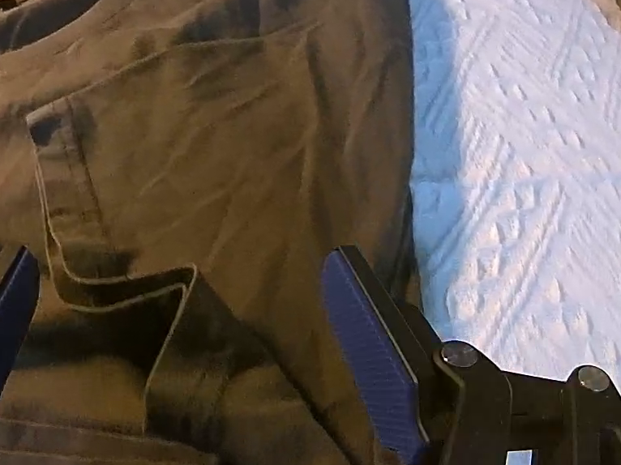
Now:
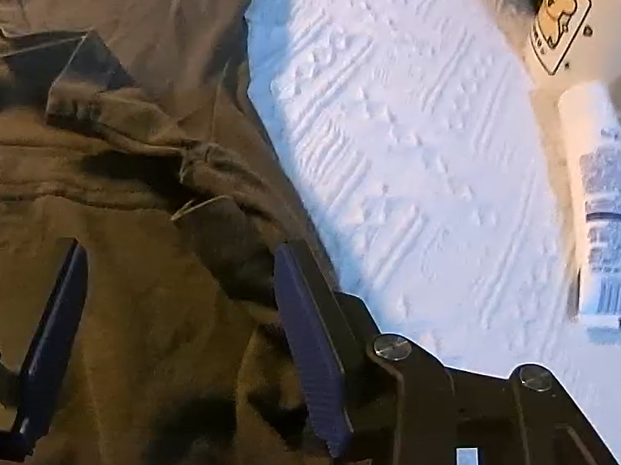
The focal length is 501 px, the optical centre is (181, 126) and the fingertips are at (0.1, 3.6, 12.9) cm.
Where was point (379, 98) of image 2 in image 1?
[576, 294]
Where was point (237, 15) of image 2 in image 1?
[400, 192]
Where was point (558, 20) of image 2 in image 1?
out of view
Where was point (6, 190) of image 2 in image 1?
out of view
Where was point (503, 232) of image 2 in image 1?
out of view
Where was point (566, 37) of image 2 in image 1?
out of view
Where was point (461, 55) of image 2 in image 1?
out of view
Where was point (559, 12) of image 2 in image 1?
out of view
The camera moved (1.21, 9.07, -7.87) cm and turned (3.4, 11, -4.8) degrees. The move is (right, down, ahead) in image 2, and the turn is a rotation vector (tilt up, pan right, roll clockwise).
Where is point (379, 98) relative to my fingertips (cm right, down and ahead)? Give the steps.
Match in image 1: (576, 294)
Lens distortion: too large to triangulate
Depth ≈ 22.5 cm
Right of the camera ≈ 9.4 cm
Down from the camera ≈ -1.3 cm
From the fingertips = (right, down, depth) − fingertips = (9.4, -1.3, 22.5) − (0.1, 3.6, 12.9) = (9.3, -4.9, 9.6) cm
Is that point where the fingertips would close? no
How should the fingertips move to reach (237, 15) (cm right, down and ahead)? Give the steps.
Match in image 1: (400, 192)
Lens distortion: large, but it has little effect on this depth
Corrected for the turn = (400, 192) rotated by (-3.4, -11, 4.8) degrees = (288, 231)
Parallax in y = 231 − 15 = 216 px
Pixels from centre = 231 − 126 = 105 px
Depth = (focal length × move down − pixels from centre × move ahead) / parallax = (501 × 9.07 − 105 × (-7.87)) / 216 = (4544.07 − (-826.35)) / 216 = 5370.42 / 216 = 24.9 cm
Right of the camera = (x − centre x) × depth / focal length = (237 − 181) × 24.9 / 501 = 2.8 cm
Down from the camera = (y − centre y) × depth / focal length = (15 − 126) × 24.9 / 501 = -5.5 cm
From the fingertips = (right, down, depth) − fingertips = (2.8, -5.5, 24.9) − (0.1, 3.6, 12.9) = (2.7, -9.1, 12.0) cm
Is that point where the fingertips would close? no
